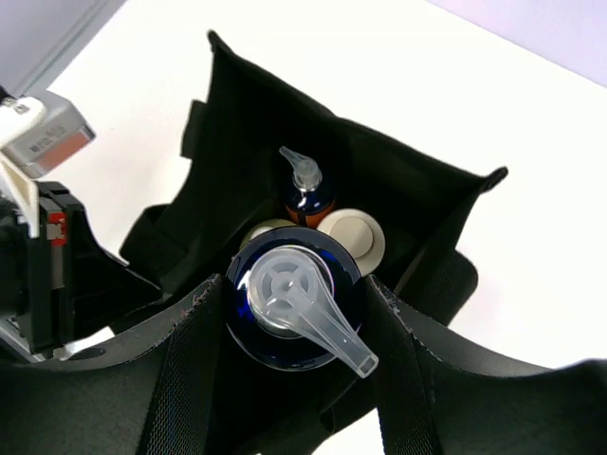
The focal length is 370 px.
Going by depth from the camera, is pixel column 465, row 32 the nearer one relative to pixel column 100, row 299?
No.
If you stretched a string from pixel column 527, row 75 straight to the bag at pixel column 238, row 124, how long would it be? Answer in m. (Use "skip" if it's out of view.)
About 0.475 m.
